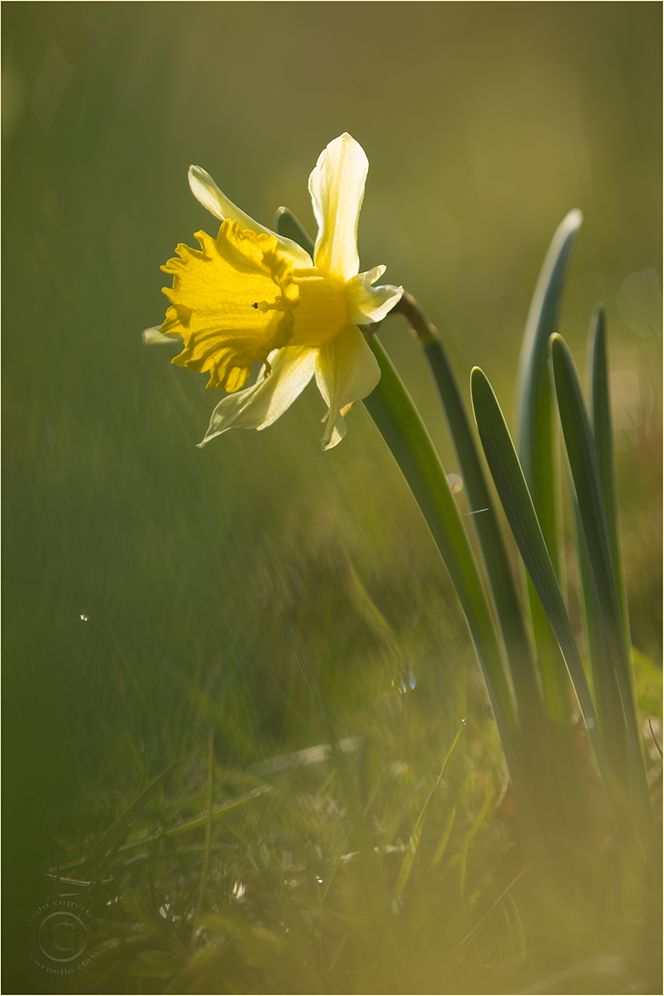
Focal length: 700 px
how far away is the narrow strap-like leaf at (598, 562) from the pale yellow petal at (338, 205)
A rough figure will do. 9 cm
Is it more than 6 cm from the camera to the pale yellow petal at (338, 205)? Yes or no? Yes
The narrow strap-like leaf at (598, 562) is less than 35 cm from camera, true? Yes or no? Yes
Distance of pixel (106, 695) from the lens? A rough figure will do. 19 cm
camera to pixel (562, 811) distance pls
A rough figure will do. 16 cm
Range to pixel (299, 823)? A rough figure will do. 17 cm
